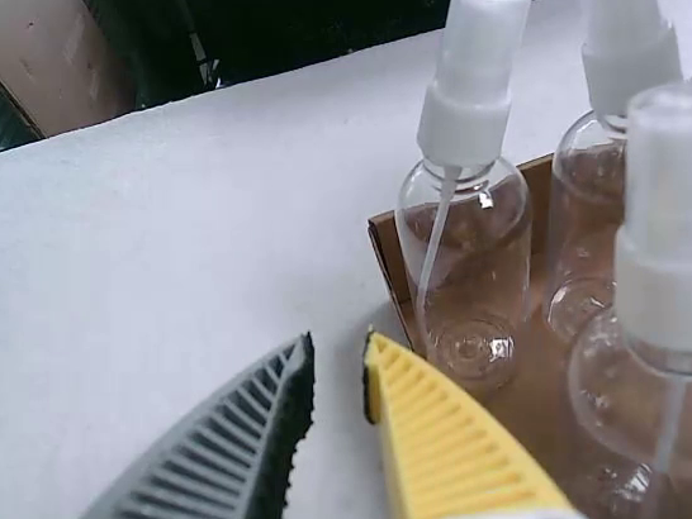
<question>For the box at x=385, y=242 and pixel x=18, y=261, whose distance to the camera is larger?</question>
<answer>pixel x=18, y=261</answer>
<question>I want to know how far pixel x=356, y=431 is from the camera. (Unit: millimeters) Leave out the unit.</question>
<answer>222</answer>
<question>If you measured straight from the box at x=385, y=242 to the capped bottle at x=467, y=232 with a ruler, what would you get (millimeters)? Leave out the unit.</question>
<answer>64</answer>
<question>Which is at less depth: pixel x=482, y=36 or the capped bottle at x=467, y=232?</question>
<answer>pixel x=482, y=36</answer>
